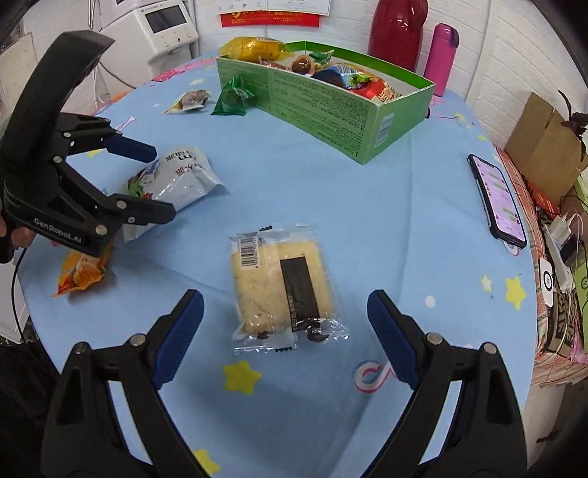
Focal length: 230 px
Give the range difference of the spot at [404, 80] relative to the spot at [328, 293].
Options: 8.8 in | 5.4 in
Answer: 5.4 in
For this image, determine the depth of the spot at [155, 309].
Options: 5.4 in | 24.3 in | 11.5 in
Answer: 5.4 in
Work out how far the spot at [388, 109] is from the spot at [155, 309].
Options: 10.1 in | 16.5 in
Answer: 10.1 in
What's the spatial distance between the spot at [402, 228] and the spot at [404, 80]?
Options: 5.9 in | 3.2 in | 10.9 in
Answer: 10.9 in
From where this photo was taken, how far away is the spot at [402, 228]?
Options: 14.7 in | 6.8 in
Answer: 6.8 in
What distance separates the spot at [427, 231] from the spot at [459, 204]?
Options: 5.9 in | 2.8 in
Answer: 2.8 in
